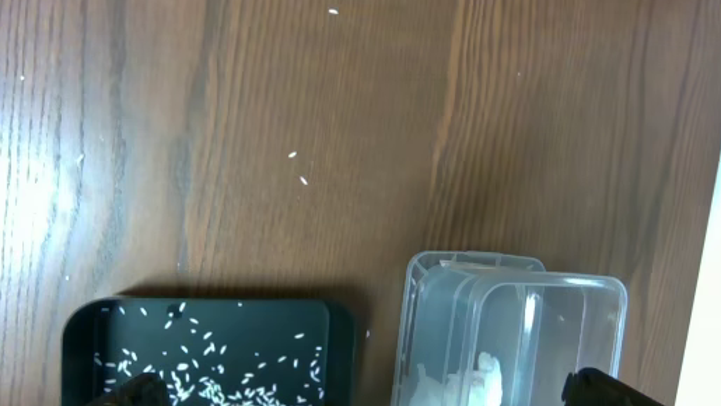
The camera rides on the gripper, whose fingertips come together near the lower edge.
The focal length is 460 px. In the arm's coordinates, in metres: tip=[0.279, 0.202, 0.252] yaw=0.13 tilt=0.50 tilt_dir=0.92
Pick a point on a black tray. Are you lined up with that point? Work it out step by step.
Black tray: at (254, 325)
Going straight down, the gripper lands at: (238, 242)
Error right in the image ~ 0.010 m
Error up in the image ~ -0.064 m
Image right, in the arm's axes = (cos(yaw), sin(yaw)) = (cos(0.13), sin(0.13)) = (0.992, 0.130)
Image up, in the arm's axes = (-sin(yaw), cos(yaw)) = (-0.130, 0.992)
Move = error right * image right + error up * image up = 0.010 * (0.992, 0.130) + (-0.064) * (-0.130, 0.992) = (0.018, -0.062) m
Target = tip + move = (0.279, 0.202) + (0.018, -0.062) = (0.297, 0.140) m
Distance to move = sqrt(0.018**2 + (-0.062)**2) = 0.065 m
Lined up (within 0.02 m)? 0.065 >= 0.02, so no
